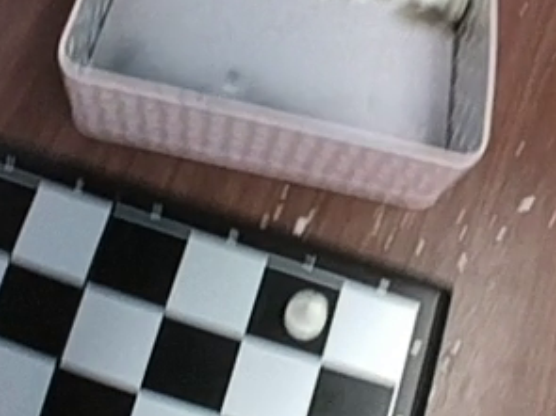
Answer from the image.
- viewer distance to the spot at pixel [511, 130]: 30 cm
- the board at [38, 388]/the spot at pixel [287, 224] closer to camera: the board at [38, 388]
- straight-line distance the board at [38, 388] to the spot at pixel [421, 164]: 17 cm
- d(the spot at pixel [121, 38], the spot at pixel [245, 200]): 10 cm
